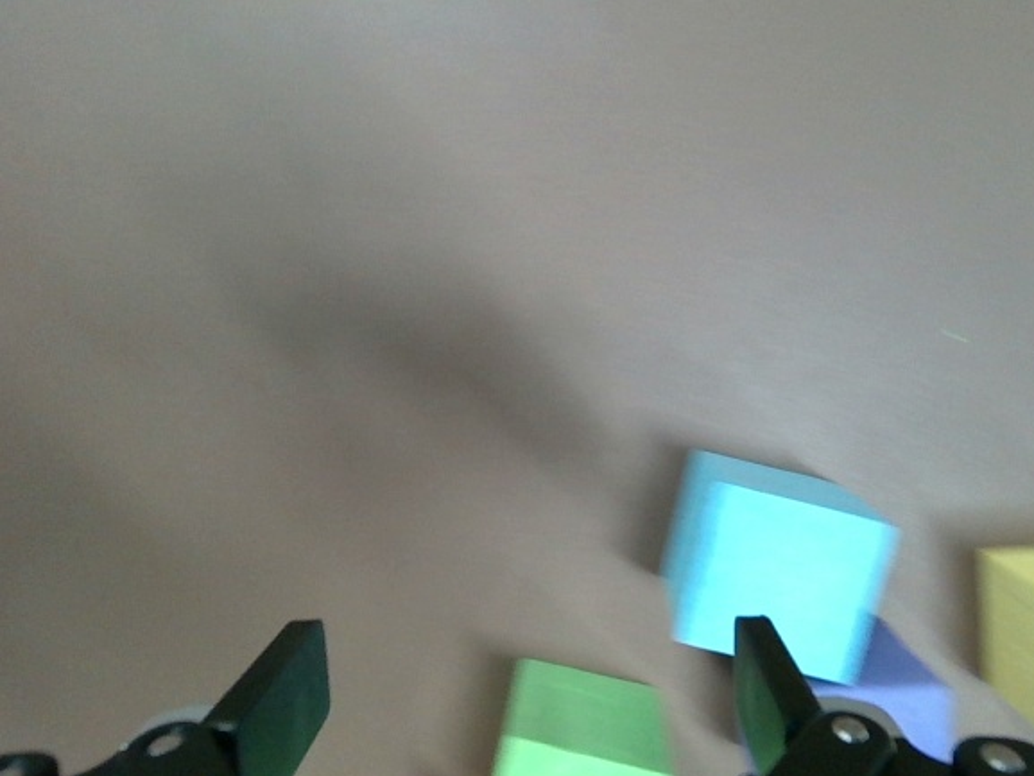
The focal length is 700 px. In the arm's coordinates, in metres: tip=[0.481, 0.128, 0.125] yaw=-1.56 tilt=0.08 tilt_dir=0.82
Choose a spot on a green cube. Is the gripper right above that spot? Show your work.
Green cube: at (583, 733)
Spot straight below the gripper: (566, 495)
Offset right in the picture ~ 0.008 m
Offset up in the picture ~ -0.077 m
Picture right, in the arm's axes = (cos(yaw), sin(yaw)) = (cos(-1.56), sin(-1.56)) = (0.011, -1.000)
Picture up, in the arm's axes = (-sin(yaw), cos(yaw)) = (1.000, 0.011)
Move = offset right * picture right + offset up * picture up = 0.008 * (0.011, -1.000) + (-0.077) * (1.000, 0.011) = (-0.077, -0.009) m
Goal = tip + move = (0.481, 0.128) + (-0.077, -0.009) = (0.404, 0.119) m
Distance to move = sqrt((-0.077)**2 + (-0.009)**2) = 0.078 m
Lined up (within 0.02 m)? 0.078 >= 0.02, so no
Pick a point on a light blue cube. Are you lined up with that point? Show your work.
Light blue cube: at (771, 542)
Spot straight below the gripper: (566, 495)
Offset right in the picture ~ 0.072 m
Offset up in the picture ~ -0.001 m
Picture right, in the arm's axes = (cos(yaw), sin(yaw)) = (cos(-1.56), sin(-1.56)) = (0.011, -1.000)
Picture up, in the arm's axes = (-sin(yaw), cos(yaw)) = (1.000, 0.011)
Move = offset right * picture right + offset up * picture up = 0.072 * (0.011, -1.000) + (-0.001) * (1.000, 0.011) = (0.000, -0.072) m
Goal = tip + move = (0.481, 0.128) + (0.000, -0.072) = (0.481, 0.056) m
Distance to move = sqrt(0.000**2 + (-0.072)**2) = 0.072 m
Lined up (within 0.02 m)? 0.072 >= 0.02, so no
